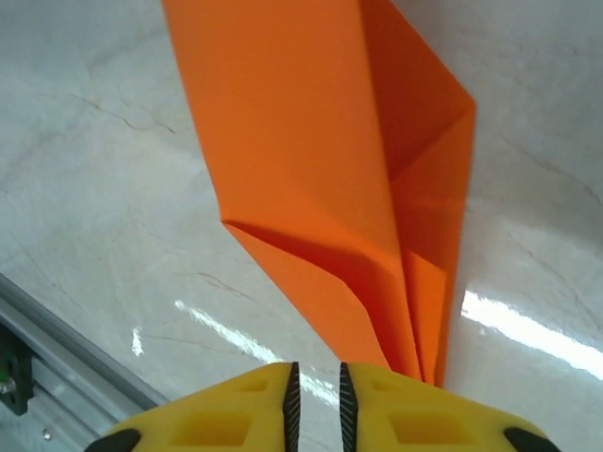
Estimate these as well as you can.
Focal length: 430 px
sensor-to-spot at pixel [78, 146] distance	0.23 meters
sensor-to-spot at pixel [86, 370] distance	0.29 meters
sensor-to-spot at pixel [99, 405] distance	0.30 meters
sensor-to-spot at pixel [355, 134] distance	0.13 meters
